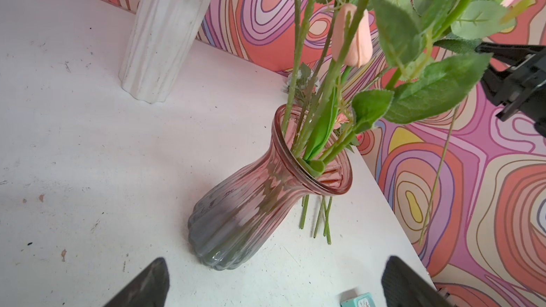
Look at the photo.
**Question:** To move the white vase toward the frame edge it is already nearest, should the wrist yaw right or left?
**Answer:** right

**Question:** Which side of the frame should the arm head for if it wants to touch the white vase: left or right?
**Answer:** left

